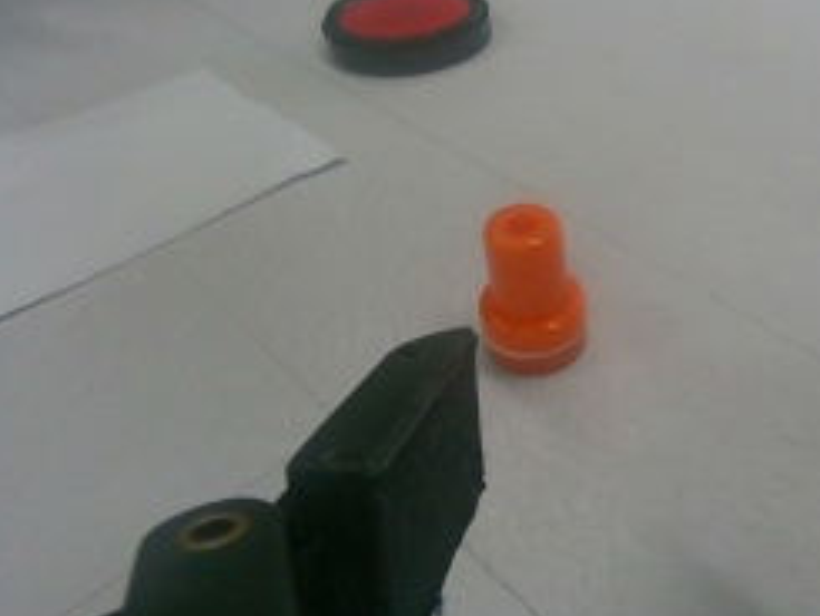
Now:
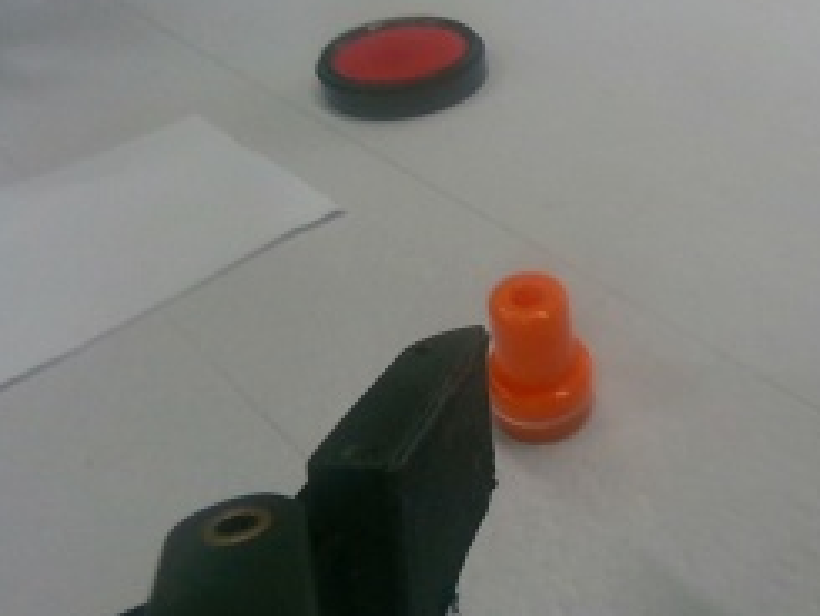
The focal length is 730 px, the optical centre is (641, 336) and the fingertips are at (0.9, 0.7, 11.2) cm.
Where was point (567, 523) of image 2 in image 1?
[559, 453]
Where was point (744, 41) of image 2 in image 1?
[750, 9]
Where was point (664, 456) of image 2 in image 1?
[655, 391]
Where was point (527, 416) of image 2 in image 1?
[519, 346]
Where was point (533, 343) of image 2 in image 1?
[527, 272]
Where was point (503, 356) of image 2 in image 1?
[496, 286]
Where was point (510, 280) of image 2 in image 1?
[506, 210]
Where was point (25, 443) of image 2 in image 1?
[27, 368]
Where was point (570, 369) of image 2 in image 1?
[563, 302]
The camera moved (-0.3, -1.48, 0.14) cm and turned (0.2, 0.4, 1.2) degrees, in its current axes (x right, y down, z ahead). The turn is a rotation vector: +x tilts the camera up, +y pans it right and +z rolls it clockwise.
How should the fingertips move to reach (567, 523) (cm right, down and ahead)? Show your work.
Match in image 1: (559, 453)
Lens distortion: small
Without the rotation = (559, 453) rotated by (-0.2, -0.4, -1.2) degrees = (556, 457)
Disparity in y = 457 - 523 = -66 px
Pixels from centre = 457 - 336 = 121 px
Depth = (focal length * move down - pixels from centre * move ahead) / disparity = (730 * (-1.48) - 121 * 0.14) / (-66) = (-1080.4 - 16.94) / (-66) = -1097.34 / (-66) = 16.6 cm
Right of the camera = (x - centre x) * depth / focal length = (567 - 641) * 16.6 / 730 = -1.7 cm
Down from the camera = (y - centre y) * depth / focal length = (523 - 336) * 16.6 / 730 = 4.3 cm
Offset = (right, down, depth) - fingertips = (-1.7, 4.3, 16.6) - (0.9, 0.7, 11.2) = (-2.6, 3.6, 5.4) cm
Is that point where the fingertips would close? no
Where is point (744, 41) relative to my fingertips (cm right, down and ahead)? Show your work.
Match in image 1: (750, 9)
Lens distortion: small
Without the rotation = (750, 9) rotated by (-0.2, -0.4, -1.2) degrees = (738, 10)
Disparity in y = 10 - 41 = -31 px
Pixels from centre = 10 - 336 = -326 px
Depth = (focal length * move down - pixels from centre * move ahead) / disparity = (730 * (-1.48) - (-326) * 0.14) / (-31) = (-1080.4 - (-45.64)) / (-31) = -1034.76 / (-31) = 33.4 cm
Right of the camera = (x - centre x) * depth / focal length = (744 - 641) * 33.4 / 730 = 4.7 cm
Down from the camera = (y - centre y) * depth / focal length = (41 - 336) * 33.4 / 730 = -13.5 cm
Offset = (right, down, depth) - fingertips = (4.7, -13.5, 33.4) - (0.9, 0.7, 11.2) = (3.8, -14.2, 22.2) cm
Is that point where the fingertips would close? no
